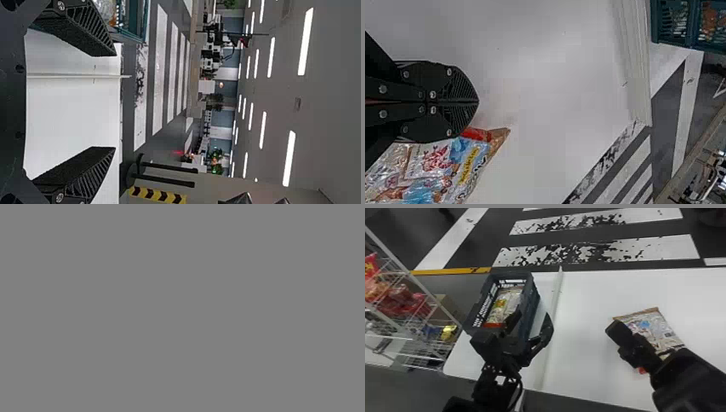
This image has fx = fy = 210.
If you measured straight from the surface at (716, 74) to the surface at (457, 61) with a ruler, what would you get (inches)? Format: JSON

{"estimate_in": 205}

If you measured straight from the surface at (597, 57) to the surface at (695, 78) with a ruler, what would you get (inches)? Format: JSON

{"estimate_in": 148}

If you measured straight from the surface at (390, 33) to the surface at (608, 119) with a ruler, what would you get (inches)? Format: JSON

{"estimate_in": 15}

which is deeper the surface at (390, 33) or the surface at (597, 57)
Format: JSON

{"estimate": "surface at (597, 57)"}

So is the surface at (634, 158) further from the camera than 200 inches, would you say? Format: JSON

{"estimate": false}

Please determine whether the surface at (608, 119) is closer to the camera than the surface at (716, 74). Format: JSON

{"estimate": true}

